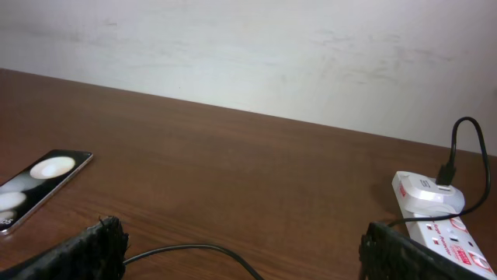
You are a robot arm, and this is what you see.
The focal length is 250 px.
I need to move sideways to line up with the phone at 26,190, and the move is 297 millimetres left.
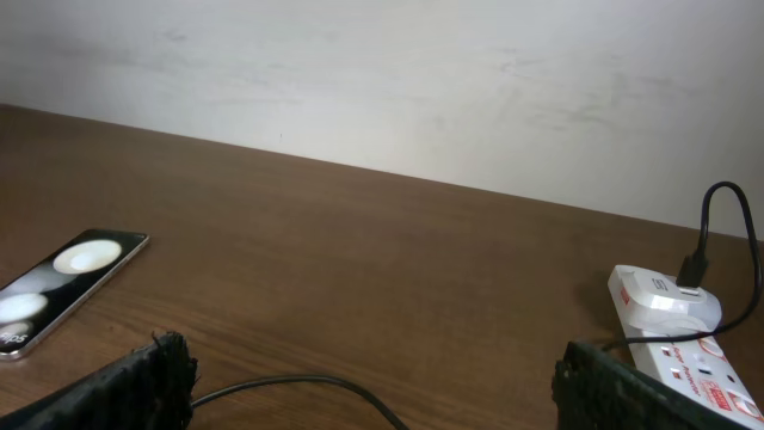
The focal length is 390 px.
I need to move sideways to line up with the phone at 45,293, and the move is 293 millimetres left.
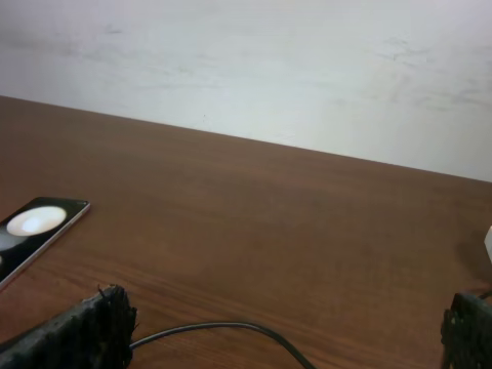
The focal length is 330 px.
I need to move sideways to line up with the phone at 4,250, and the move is 295 millimetres left.
